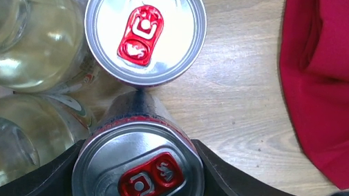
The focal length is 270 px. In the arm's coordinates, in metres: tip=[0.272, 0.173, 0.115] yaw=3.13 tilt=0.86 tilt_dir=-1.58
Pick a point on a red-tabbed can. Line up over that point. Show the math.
Red-tabbed can: at (138, 182)
Going straight down, the gripper lands at: (139, 147)
Offset right in the image ≈ 0.001 m
Offset up in the image ≈ -0.007 m
Image right, in the arm's axes = (cos(yaw), sin(yaw)) = (cos(3.13), sin(3.13)) = (-1.000, 0.012)
Image up, in the arm's axes = (-sin(yaw), cos(yaw)) = (-0.012, -1.000)
Move = offset right × image right + offset up × image up = 0.001 × (-1.000, 0.012) + (-0.007) × (-0.012, -1.000) = (-0.001, 0.007) m
Target = tip + move = (0.272, 0.173) + (-0.001, 0.007) = (0.271, 0.180) m
Distance to move = √((-0.001)² + 0.007²) = 0.007 m
Lined up to begin with (within 0.02 m)? 0.007 < 0.02, so yes
